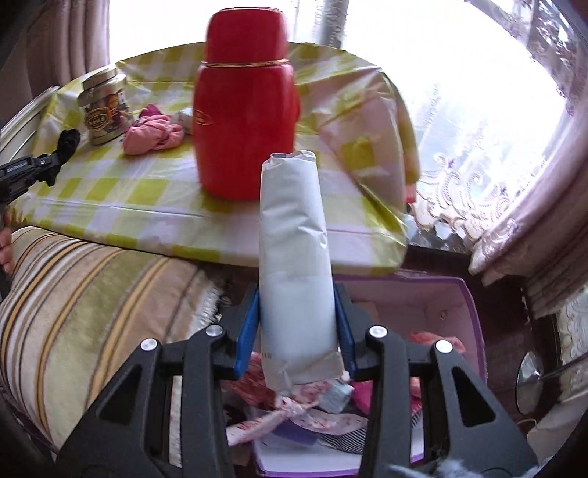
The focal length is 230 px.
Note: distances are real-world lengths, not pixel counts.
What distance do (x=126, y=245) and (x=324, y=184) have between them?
0.282 meters

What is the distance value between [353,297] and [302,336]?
241mm

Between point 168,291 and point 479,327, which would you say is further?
point 479,327

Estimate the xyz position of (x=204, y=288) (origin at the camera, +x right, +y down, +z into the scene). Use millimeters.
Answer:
(-98, 63, 217)

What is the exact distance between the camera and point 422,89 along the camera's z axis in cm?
54.0

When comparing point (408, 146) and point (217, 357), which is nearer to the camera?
point (217, 357)

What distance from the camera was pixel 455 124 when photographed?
23.21 inches

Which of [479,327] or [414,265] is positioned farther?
[414,265]

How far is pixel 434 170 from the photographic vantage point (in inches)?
30.29

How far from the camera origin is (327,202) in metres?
0.297

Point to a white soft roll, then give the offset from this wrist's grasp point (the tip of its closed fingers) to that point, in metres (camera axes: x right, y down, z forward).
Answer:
[294,250], offset (-0.003, -0.026, -0.018)

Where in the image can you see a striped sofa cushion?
[85,294]

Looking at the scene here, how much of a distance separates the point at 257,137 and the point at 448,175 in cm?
80.7

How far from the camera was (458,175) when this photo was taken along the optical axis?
0.696 metres

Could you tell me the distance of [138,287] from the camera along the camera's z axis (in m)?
0.162

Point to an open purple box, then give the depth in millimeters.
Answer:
(456,294), 285 millimeters

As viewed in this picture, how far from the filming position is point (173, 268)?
20.8 centimetres

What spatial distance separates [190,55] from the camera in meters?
0.480

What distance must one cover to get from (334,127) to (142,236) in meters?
0.345

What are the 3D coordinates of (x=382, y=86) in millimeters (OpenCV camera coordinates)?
(139, -232, 300)
